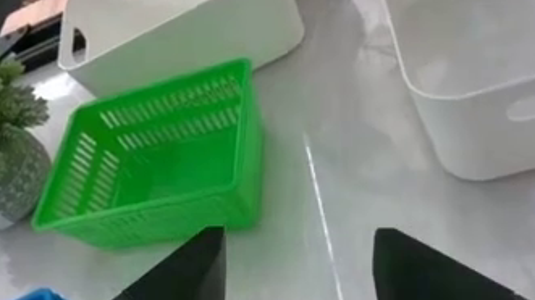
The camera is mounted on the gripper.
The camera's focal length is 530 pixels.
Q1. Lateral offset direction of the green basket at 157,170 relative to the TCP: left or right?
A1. Going by the photo, left.

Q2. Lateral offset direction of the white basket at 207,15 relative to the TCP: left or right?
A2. Going by the photo, left.

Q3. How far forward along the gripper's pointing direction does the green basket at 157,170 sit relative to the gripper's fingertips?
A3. Roughly 11.3in ahead of the tips.

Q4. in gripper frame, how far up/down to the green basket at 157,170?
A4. You'd move 3.7in down.

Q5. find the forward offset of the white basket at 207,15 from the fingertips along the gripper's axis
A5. That'd be 12.0in.

